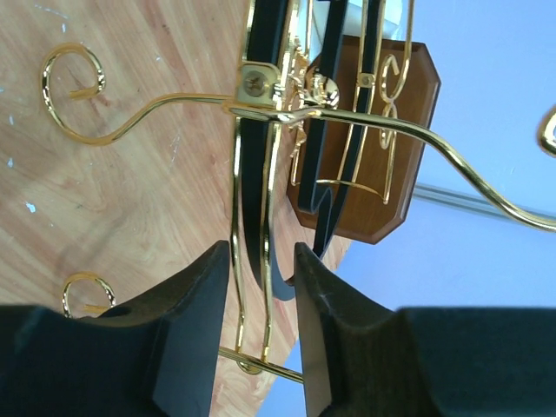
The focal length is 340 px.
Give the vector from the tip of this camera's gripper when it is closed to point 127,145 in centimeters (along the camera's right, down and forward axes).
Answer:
(-9.1, -5.9, 7.2)

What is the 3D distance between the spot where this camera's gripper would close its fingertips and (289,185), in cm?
27.0

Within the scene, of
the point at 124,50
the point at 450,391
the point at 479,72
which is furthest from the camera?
the point at 479,72

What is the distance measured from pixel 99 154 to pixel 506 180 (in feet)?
2.474

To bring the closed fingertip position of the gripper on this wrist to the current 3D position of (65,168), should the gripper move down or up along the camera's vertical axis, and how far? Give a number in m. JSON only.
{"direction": "up", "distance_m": 0.041}

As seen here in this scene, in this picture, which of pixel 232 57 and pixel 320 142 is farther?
pixel 232 57

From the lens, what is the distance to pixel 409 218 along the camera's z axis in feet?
2.560

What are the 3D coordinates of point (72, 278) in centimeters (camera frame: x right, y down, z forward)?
(-12.9, 4.6, 21.3)

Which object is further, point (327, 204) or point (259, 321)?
point (259, 321)

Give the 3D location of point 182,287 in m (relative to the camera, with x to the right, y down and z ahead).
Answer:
(-0.025, 0.022, 0.092)

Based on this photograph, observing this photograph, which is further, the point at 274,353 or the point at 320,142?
the point at 274,353

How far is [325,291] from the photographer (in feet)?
0.294

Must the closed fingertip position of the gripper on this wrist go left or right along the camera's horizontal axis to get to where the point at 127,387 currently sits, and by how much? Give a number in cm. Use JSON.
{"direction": "left", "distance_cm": 1.6}

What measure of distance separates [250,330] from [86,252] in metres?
0.269

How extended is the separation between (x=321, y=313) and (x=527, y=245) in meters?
0.777

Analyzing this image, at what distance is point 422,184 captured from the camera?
0.810 m

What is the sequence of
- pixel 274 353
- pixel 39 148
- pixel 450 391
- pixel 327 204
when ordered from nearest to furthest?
pixel 450 391 → pixel 39 148 → pixel 327 204 → pixel 274 353

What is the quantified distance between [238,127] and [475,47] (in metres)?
0.604

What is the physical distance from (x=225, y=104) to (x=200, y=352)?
0.076 metres

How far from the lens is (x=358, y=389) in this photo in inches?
1.89

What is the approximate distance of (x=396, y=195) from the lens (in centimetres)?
36.0

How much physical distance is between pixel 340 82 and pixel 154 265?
10.28 inches

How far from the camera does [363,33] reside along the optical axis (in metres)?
0.298

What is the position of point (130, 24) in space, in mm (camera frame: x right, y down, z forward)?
(-87, -109, 202)

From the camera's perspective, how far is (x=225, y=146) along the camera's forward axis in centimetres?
30.1

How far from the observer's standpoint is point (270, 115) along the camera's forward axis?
0.355 ft

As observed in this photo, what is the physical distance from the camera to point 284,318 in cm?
51.2
